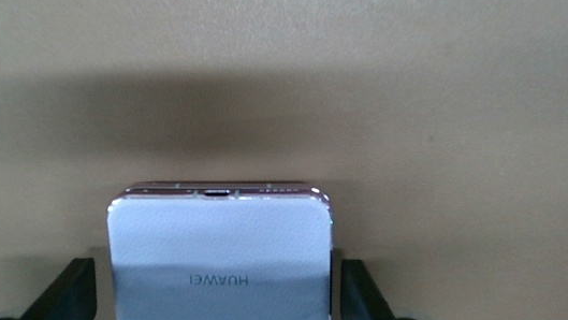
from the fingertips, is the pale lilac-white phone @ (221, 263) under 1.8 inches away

Yes.

